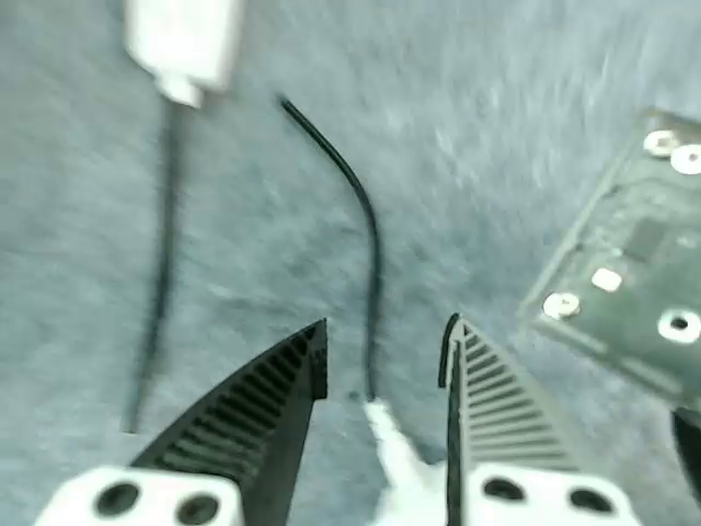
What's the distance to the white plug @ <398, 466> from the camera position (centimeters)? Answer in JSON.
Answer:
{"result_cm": 20.1}
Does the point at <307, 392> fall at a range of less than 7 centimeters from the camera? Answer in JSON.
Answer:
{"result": false}
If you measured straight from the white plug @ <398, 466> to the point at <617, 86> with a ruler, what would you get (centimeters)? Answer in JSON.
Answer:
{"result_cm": 16.3}
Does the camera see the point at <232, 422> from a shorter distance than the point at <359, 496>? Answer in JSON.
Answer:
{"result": true}
